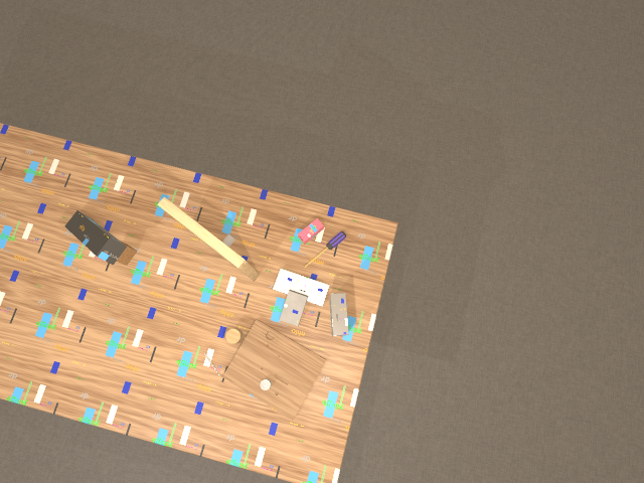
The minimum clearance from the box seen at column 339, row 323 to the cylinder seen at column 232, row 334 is 21 centimeters.
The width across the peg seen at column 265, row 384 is 2 centimeters.
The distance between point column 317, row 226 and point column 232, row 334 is 31 centimeters.
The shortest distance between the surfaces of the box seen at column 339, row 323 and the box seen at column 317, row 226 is 15 centimeters.
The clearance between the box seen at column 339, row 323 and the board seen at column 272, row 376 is 5 centimeters.
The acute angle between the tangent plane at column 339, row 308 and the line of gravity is 90°.
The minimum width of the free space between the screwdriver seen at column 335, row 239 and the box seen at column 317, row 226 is 3 centimeters.
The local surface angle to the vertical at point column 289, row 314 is 73°.
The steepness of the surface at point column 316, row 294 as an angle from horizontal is 0°.
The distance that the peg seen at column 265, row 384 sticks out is 2 centimeters.
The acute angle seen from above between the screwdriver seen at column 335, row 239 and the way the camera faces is 50°.
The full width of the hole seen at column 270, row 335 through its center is 2 centimeters.
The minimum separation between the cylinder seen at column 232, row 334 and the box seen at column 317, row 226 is 25 centimeters.
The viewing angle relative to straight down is 12°.
